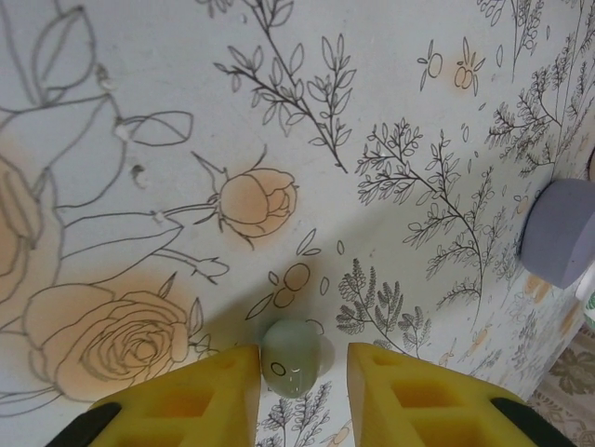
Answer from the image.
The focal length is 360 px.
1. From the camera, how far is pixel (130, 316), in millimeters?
70 millimeters
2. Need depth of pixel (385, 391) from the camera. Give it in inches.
2.6 inches
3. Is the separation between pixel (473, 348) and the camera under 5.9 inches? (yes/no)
No
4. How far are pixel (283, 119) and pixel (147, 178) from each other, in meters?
0.028 meters
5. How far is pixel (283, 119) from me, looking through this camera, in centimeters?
7.2 centimeters
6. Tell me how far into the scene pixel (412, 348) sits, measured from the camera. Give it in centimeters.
16.2 centimeters
